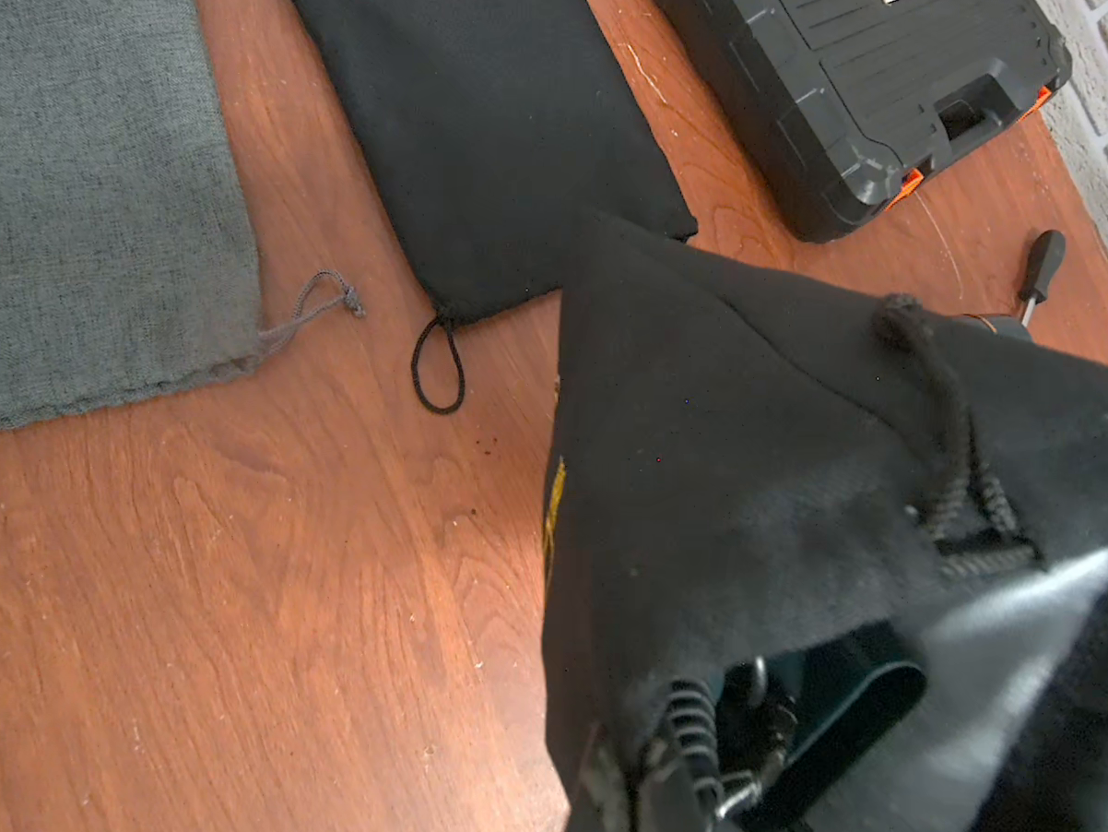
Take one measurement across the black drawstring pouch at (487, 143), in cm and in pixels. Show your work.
True span: about 19.2 cm
Endpoints: (374, 182), (632, 94)
Span in pixels = sqrt((632 - 374)^2 + (182 - 94)^2) = 273 px
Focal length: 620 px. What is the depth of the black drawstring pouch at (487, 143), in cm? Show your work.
Depth = focal length * true span / span in pixels = 620 * 19.2 / 273 = 43.6 cm
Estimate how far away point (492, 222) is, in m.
0.39
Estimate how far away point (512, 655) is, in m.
0.35
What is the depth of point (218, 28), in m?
0.37
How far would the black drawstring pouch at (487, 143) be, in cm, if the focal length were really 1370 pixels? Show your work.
Depth = focal length * true span / span in pixels = 1370 * 19.2 / 273 = 96.4 cm
